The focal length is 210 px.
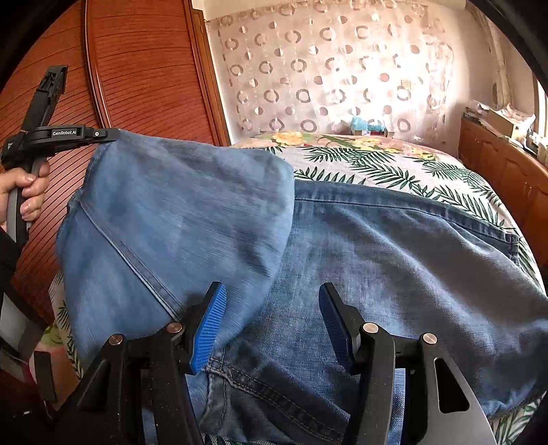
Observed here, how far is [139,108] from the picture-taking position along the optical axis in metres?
0.73

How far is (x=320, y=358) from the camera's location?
11.5cm

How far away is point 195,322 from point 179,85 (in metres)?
1.30

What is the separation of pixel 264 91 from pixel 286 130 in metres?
0.47

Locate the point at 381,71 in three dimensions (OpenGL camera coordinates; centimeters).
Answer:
(97.2, 147.2, -126.4)

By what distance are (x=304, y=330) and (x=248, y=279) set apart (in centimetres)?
5.0

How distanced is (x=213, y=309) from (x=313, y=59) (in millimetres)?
2161

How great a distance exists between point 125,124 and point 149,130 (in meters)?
0.15

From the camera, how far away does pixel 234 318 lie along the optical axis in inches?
4.99

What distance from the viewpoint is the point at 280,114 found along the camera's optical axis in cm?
190.4

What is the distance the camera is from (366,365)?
0.198 ft

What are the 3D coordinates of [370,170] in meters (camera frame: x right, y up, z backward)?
(0.163, 0.114, -0.309)

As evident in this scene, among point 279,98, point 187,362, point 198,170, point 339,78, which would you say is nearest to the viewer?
point 187,362

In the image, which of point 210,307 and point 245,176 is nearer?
point 210,307

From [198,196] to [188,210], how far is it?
1.6 centimetres

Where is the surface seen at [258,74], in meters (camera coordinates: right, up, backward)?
(-0.100, 1.619, -1.658)

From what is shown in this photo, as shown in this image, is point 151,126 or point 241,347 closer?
point 241,347

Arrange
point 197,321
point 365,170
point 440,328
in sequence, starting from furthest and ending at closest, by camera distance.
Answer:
1. point 365,170
2. point 440,328
3. point 197,321

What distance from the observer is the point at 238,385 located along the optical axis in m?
0.10

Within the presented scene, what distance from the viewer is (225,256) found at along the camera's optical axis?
147 mm

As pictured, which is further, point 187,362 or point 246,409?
point 246,409

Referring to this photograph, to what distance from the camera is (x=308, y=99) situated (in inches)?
67.27

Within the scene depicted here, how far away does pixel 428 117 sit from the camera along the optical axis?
1321 mm
